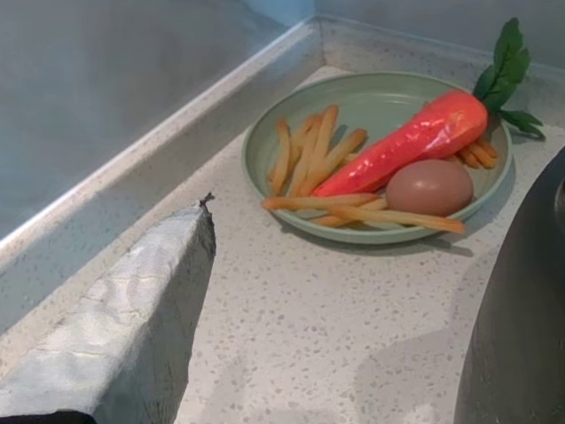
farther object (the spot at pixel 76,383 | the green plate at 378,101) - The green plate at 378,101.
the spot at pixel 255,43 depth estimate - 52 cm.
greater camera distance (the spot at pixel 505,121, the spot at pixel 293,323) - The spot at pixel 505,121.
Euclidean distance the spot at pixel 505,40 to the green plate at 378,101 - 13 cm.
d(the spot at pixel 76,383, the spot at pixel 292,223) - 31 cm.
